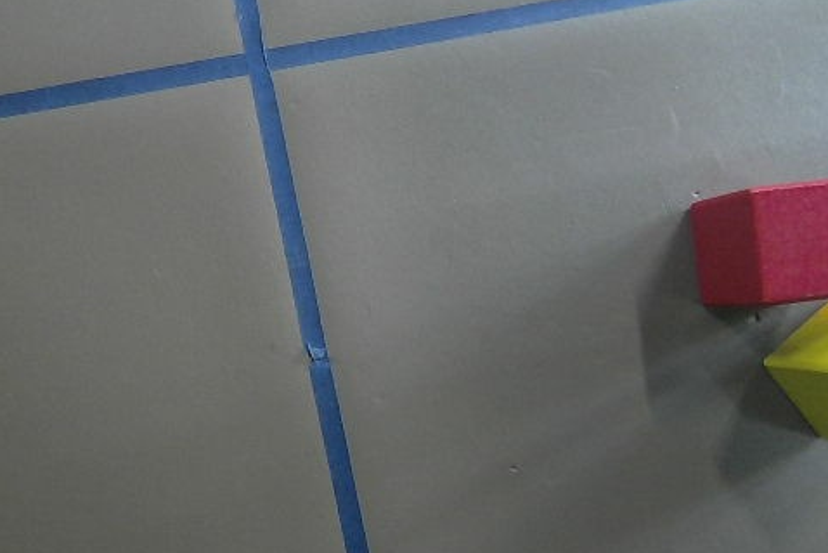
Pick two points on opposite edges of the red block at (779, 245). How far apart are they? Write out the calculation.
Actual size ≈ 4.8 cm
Endpoints: (772, 185), (786, 302)
Apparent size = √((786 − 772)² + (302 − 185)²) = 118 px
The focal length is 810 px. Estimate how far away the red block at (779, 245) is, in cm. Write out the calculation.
Depth = focal length × actual size / apparent size = 810 × 4.8 / 118 = 32.9 cm
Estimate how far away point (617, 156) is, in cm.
37.5
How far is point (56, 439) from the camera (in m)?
0.347
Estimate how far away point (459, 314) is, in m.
0.366
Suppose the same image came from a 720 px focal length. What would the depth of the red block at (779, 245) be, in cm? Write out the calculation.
Depth = focal length × actual size / apparent size = 720 × 4.8 / 118 = 29.3 cm
